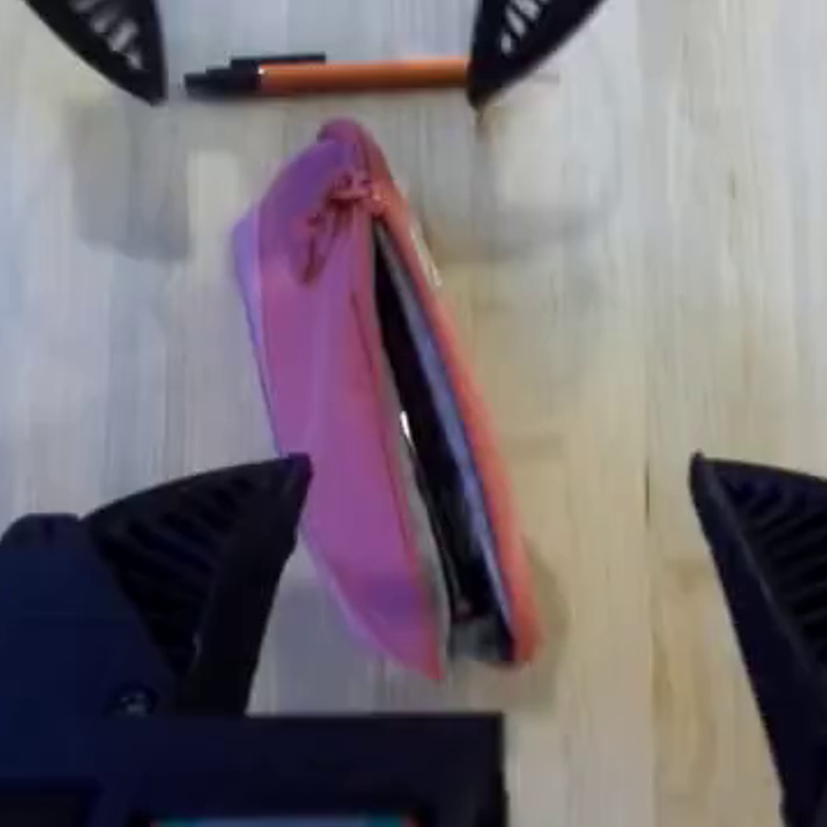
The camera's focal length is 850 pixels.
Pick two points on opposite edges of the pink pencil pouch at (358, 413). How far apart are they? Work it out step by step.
Actual size ≈ 8.1 cm
Edges: (278, 438), (472, 378)
Size in pixels = √((472 − 278)² + (438 − 378)²) = 203 px
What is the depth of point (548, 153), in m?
0.429
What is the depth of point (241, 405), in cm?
37.0
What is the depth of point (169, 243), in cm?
36.9
